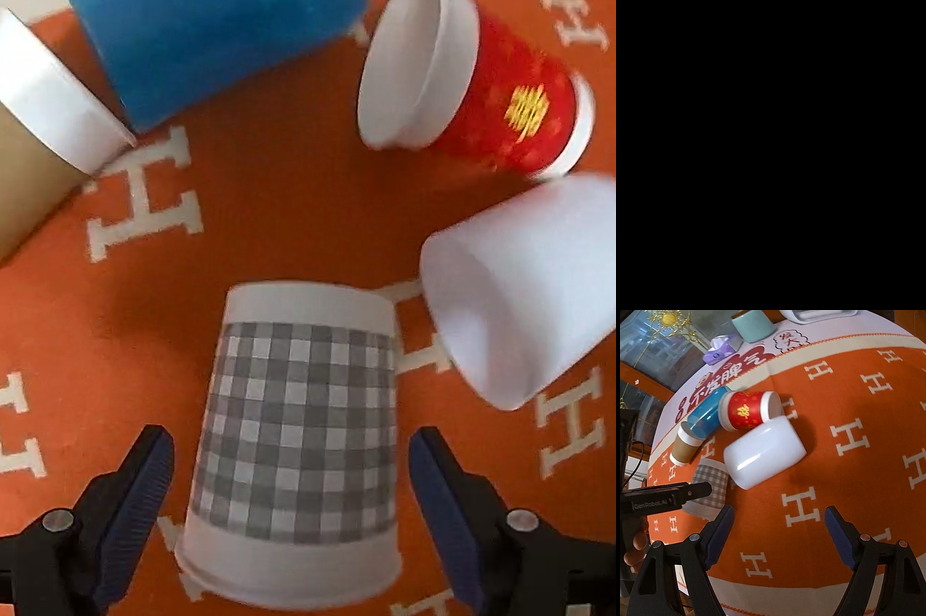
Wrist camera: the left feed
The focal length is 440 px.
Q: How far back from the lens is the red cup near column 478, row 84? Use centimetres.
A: It's about 12.0 cm away.
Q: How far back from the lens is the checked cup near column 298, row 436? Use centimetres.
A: It's about 11.1 cm away.
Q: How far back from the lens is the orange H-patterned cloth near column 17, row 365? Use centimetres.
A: It's about 16.1 cm away.
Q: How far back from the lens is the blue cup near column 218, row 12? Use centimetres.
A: It's about 12.1 cm away.
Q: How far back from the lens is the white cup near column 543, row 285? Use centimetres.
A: It's about 12.4 cm away.
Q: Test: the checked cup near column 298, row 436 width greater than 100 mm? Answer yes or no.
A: No
